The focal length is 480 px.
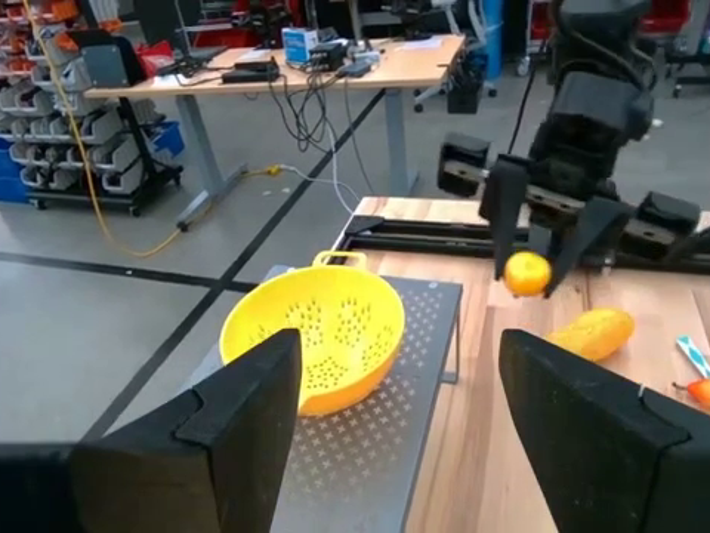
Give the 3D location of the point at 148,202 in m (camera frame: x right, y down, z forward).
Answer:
(-1.315, -0.409, 3.063)

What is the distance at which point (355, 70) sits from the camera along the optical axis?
203.0 centimetres

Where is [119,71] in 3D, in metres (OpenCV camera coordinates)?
(-1.172, -0.965, 2.383)

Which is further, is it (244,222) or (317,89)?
(244,222)

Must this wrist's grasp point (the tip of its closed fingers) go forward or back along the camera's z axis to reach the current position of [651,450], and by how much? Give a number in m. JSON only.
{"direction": "back", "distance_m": 0.051}

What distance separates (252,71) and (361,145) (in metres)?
1.25

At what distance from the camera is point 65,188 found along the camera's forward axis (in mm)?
3035

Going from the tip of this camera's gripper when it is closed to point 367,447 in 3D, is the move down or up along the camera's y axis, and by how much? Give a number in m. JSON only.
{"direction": "down", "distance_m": 0.119}

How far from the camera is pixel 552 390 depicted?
0.08 m

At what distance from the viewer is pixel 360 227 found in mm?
885

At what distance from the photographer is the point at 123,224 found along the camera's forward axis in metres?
2.89

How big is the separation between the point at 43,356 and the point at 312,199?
5.090 ft

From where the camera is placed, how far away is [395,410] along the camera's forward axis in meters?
0.39

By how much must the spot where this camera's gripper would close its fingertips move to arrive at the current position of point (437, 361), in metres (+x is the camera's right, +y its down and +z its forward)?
(0.063, 0.066, 0.320)

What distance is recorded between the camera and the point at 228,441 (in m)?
0.06

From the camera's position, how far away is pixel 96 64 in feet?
7.87

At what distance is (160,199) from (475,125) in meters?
2.18

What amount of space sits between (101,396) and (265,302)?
1.68m

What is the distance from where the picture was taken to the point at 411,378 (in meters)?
0.42

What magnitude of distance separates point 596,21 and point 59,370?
2.21 metres

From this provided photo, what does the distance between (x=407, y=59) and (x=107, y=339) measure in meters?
1.79

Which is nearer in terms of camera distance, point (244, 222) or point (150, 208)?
point (244, 222)

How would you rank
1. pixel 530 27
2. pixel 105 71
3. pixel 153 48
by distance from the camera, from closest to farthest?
pixel 105 71 → pixel 153 48 → pixel 530 27

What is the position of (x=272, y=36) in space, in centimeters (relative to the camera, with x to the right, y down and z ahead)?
(-46.4, -130.0, 271.4)

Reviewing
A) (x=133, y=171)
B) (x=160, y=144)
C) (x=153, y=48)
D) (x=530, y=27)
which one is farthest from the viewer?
(x=530, y=27)

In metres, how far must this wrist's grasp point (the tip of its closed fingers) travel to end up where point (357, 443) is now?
0.29

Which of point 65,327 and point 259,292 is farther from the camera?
point 65,327
